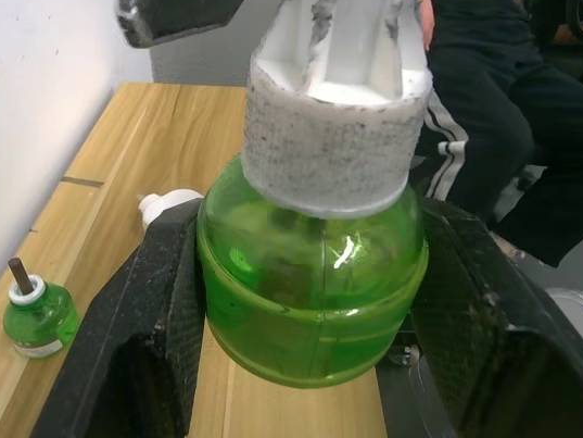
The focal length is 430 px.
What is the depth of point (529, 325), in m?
0.057
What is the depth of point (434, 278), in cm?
7.4
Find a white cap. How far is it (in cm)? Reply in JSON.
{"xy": [340, 85], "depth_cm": 5.6}
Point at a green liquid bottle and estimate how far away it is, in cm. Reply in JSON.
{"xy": [312, 296], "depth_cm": 6.5}
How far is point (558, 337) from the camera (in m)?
0.056
